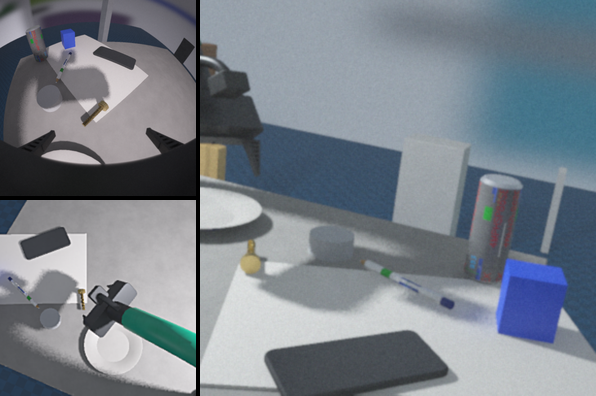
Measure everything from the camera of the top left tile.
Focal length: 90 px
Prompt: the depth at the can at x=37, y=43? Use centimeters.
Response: Approximately 20.8 cm.

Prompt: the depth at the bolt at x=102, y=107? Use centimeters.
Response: Approximately 19.3 cm.

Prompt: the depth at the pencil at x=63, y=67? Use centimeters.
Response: Approximately 25.2 cm.

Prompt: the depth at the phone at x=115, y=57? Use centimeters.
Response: Approximately 30.6 cm.

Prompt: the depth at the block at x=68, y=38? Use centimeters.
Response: Approximately 28.8 cm.

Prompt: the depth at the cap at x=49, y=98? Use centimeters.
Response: Approximately 18.1 cm.

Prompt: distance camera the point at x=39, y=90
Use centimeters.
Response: Approximately 21.9 cm.

